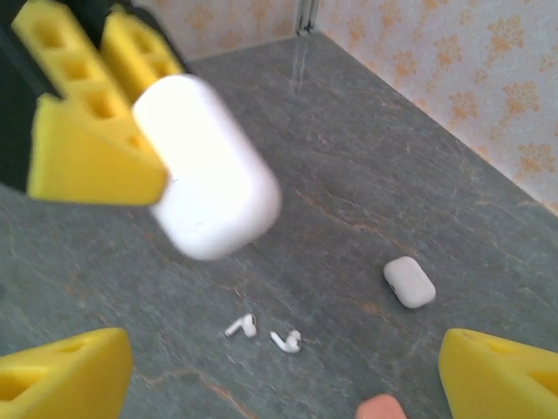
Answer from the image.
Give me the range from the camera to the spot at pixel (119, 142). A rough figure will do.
107 mm
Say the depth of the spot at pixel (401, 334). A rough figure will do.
399 mm
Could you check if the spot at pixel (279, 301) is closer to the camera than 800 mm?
yes
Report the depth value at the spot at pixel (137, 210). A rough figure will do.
466 mm
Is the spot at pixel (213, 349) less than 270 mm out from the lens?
no
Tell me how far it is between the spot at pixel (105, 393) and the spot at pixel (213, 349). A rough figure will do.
306 mm
